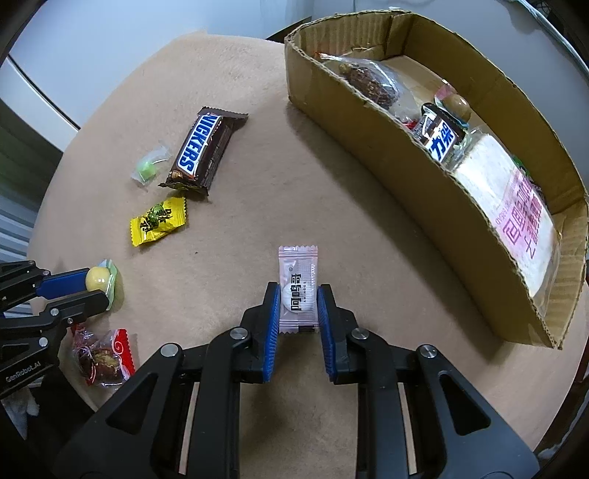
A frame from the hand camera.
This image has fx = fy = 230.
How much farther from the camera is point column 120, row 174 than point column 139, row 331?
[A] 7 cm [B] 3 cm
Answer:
[B]
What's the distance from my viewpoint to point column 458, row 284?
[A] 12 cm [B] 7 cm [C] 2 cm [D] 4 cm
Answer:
[A]
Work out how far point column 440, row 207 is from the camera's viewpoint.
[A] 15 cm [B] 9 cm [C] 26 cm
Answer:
[B]
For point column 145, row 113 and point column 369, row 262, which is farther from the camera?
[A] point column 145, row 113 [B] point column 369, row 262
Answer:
[A]
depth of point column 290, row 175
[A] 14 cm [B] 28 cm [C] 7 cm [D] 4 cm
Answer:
[A]
